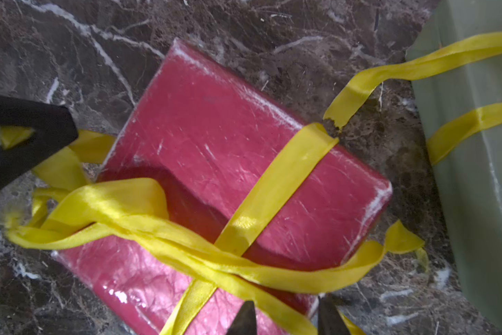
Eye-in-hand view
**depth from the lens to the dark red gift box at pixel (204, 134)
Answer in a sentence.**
Its depth is about 4.5 inches.

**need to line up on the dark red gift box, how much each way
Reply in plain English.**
1.6 inches to the left and 2.2 inches up in the gripper's own frame.

